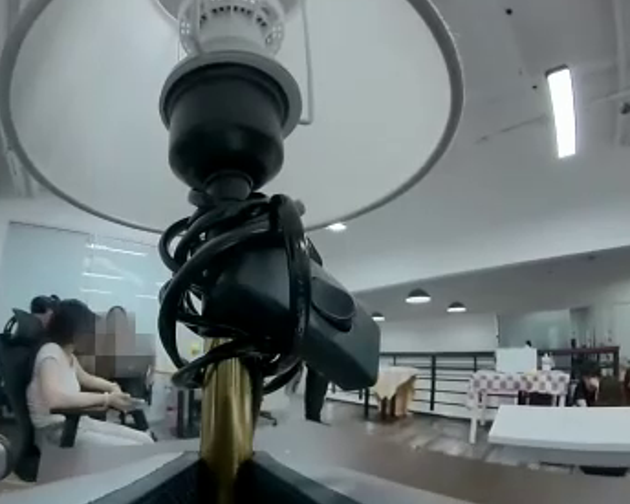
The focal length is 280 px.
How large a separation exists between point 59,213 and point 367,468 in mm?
4034

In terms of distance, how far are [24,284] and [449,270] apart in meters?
6.075

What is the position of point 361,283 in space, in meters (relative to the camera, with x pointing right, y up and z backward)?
(0.911, -0.585, -5.470)

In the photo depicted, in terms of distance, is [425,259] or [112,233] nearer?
[112,233]

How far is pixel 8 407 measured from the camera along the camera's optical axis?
1.367 meters

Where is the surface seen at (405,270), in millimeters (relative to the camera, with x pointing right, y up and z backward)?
(1602, -291, -5002)

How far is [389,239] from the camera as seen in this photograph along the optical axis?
5.258m

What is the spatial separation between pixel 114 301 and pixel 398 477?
3.601 m

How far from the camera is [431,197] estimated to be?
483.9cm

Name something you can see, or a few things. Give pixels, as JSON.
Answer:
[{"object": "shade", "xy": [88, 83]}]

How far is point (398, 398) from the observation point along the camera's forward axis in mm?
3737

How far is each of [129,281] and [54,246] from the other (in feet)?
3.568

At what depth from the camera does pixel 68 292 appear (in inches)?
97.10

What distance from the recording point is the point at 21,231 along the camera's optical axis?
2189 mm

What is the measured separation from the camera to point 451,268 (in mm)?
4554

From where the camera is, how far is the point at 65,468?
298mm
